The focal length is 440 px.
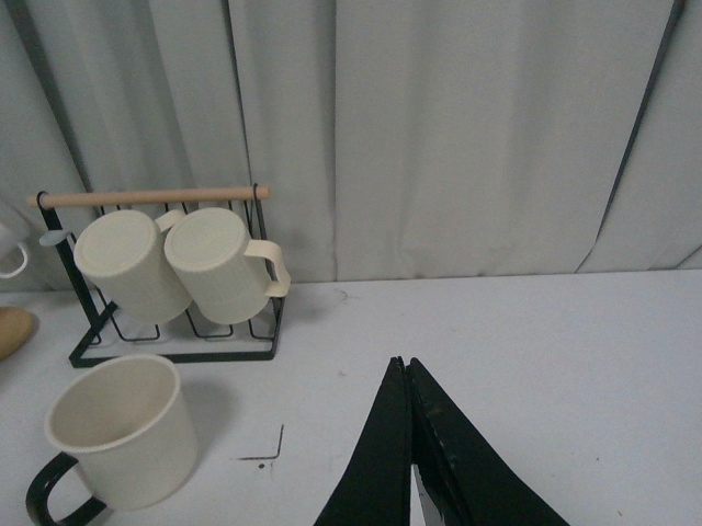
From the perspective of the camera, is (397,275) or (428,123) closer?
(428,123)

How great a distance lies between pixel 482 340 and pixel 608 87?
0.296m

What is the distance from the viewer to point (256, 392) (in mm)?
443

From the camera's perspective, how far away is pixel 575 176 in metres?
0.503

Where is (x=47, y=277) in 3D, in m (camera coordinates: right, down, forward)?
(-0.417, 0.013, 0.593)

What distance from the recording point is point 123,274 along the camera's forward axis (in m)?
0.377

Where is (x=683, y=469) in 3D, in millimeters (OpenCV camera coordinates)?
(277, 168, 361)

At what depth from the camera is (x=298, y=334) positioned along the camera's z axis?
51.9cm

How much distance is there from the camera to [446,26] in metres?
0.409

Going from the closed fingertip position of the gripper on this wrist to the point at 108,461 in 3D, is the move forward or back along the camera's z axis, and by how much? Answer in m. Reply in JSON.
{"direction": "forward", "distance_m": 0.194}

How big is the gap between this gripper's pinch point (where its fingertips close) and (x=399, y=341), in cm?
41.1

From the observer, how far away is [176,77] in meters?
0.421

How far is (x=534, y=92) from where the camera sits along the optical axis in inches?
17.59

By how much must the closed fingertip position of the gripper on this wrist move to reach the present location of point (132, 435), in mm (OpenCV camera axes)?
(-157, 92, 195)

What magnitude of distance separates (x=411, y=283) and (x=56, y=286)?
19.54 inches

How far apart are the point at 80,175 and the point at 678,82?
65.7 cm

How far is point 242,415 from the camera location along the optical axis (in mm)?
418

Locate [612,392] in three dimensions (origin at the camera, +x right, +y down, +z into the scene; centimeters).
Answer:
(26.0, 12.4, 43.1)

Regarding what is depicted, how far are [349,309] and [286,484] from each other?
0.242m

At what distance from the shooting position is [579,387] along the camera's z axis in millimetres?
439

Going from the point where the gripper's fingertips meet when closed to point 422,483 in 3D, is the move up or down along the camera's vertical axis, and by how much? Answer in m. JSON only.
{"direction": "down", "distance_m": 0.019}

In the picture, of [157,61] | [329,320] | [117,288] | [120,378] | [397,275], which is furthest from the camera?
[397,275]

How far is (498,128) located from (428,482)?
0.458 meters

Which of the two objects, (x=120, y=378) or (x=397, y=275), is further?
(x=397, y=275)

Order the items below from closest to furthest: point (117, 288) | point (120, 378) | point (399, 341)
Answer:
point (120, 378) → point (117, 288) → point (399, 341)

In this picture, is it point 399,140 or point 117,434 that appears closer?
point 117,434

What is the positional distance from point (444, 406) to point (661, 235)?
0.618 meters
